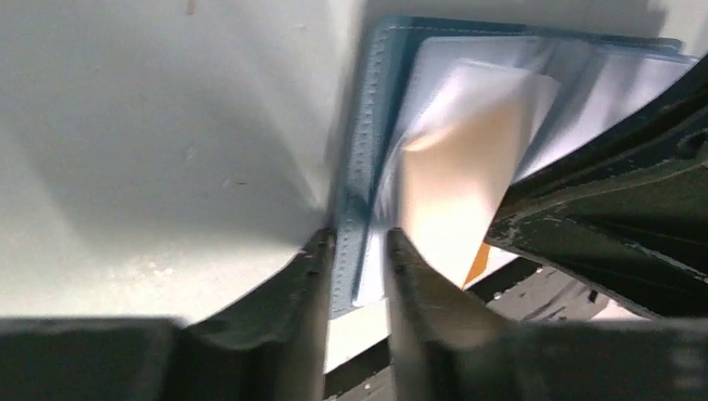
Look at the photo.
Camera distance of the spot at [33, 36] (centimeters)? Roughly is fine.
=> 8 centimeters
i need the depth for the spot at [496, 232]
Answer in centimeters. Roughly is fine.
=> 18 centimeters
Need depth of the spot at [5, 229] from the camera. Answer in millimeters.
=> 98 millimeters
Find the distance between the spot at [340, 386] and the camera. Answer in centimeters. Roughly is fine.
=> 22 centimeters
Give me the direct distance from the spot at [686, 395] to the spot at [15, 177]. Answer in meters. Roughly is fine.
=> 0.11 meters
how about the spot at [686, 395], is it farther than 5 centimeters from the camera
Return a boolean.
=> false
